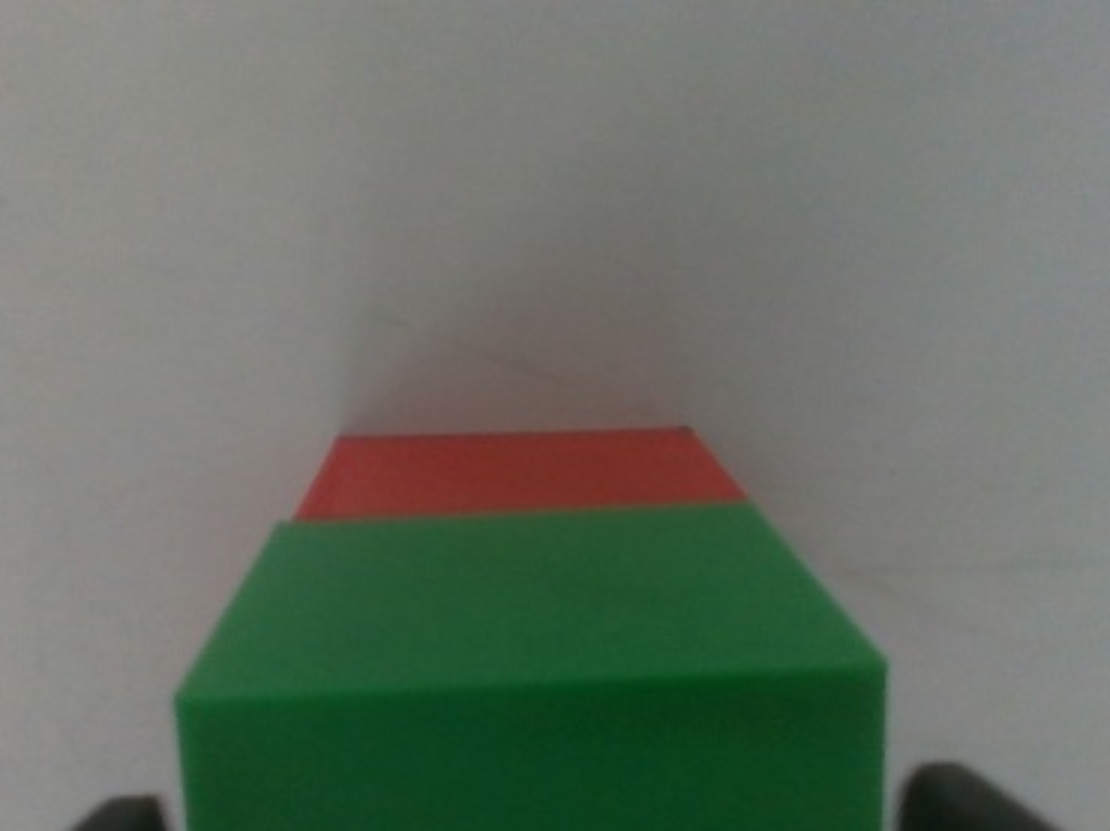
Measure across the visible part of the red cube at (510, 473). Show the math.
Real span ~ 5.1 cm
Edge pixels: (315, 479), (720, 468)
Apparent span = sqrt((720 - 315)**2 + (479 - 468)**2) = 405 px
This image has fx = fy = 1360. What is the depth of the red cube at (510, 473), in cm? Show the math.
Distance from the camera = focal length * real span / apparent span = 1360 * 5.1 / 405 = 17.1 cm
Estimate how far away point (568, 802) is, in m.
0.099
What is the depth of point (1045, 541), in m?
0.193
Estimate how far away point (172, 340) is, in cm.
18.0
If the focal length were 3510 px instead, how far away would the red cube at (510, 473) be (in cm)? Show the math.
Distance from the camera = focal length * real span / apparent span = 3510 * 5.1 / 405 = 44.2 cm
